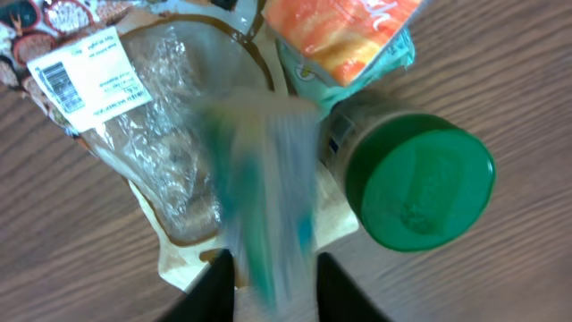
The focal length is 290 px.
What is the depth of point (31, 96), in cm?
14.3
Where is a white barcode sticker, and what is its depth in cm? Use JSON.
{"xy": [84, 75], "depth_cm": 13.9}
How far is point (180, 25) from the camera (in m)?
0.14
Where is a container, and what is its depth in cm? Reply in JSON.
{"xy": [409, 165], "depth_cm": 12.6}
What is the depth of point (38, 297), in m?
0.23
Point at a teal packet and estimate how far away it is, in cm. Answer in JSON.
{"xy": [398, 56], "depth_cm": 14.9}
